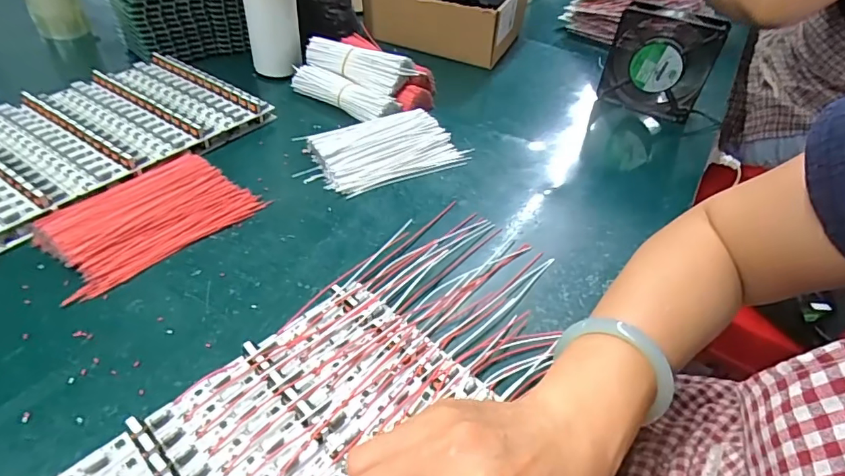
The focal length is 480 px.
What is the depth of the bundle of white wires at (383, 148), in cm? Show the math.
Edges: (304, 182), (454, 145)
True span ≈ 16.6 cm
Span in the image = √((454 - 304)² + (182 - 145)²) = 154 px
Distance from the camera = focal length × true span / span in the image = 480 × 16.6 / 154 = 51.7 cm
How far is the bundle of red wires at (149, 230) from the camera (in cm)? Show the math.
Edges: (74, 293), (265, 206)
True span ≈ 18.2 cm
Span in the image = √((265 - 74)² + (293 - 206)²) = 210 px
Distance from the camera = focal length × true span / span in the image = 480 × 18.2 / 210 = 41.6 cm
